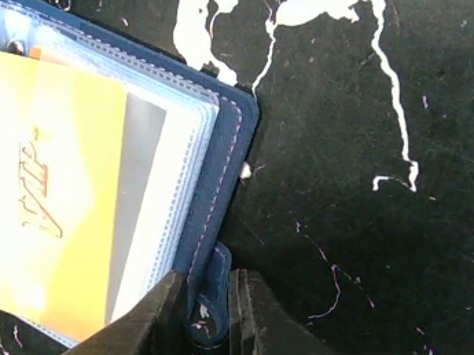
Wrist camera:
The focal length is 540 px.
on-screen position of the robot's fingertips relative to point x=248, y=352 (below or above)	above
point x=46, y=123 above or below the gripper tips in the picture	above
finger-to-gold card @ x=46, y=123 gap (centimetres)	6.2
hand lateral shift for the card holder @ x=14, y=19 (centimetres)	left by 5.2
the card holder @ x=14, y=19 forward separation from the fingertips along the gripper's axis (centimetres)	5.5
